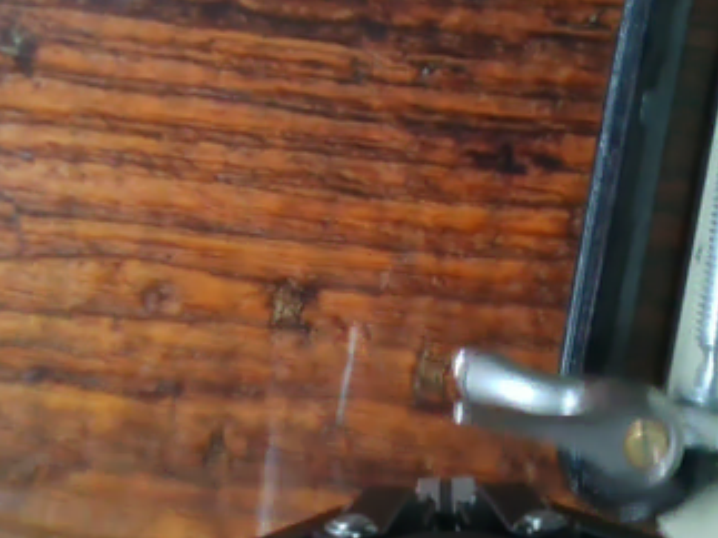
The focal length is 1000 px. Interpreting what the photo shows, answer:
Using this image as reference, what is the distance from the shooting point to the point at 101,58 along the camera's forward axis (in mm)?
489

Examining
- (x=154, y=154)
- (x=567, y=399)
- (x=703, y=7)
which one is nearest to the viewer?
(x=567, y=399)

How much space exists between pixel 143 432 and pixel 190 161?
0.428ft

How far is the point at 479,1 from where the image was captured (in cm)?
47.4

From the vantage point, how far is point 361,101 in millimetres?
481

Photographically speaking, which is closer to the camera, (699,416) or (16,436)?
(699,416)

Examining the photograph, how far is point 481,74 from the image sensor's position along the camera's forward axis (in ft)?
1.561

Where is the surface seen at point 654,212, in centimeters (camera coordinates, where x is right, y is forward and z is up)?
(13.5, 44.7, 2.6)

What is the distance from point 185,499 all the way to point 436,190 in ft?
0.620

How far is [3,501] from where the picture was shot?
502 millimetres

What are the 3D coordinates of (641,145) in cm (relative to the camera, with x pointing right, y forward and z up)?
(12.6, 43.8, 5.5)

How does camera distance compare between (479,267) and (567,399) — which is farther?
(479,267)

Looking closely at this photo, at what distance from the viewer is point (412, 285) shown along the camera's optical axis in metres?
0.483

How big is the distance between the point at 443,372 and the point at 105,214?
17.7 centimetres

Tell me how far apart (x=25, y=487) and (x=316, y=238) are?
0.589 ft

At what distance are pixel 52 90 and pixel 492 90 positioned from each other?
0.208 m

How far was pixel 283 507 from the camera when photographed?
19.41 inches

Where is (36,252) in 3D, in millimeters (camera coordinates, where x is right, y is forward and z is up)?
(-151, 496, 8)

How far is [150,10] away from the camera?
486 millimetres

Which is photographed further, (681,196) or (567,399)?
(681,196)

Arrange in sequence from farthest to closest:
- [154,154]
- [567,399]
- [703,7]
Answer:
1. [154,154]
2. [703,7]
3. [567,399]

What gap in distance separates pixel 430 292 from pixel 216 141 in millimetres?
125

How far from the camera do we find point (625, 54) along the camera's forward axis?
0.455 m
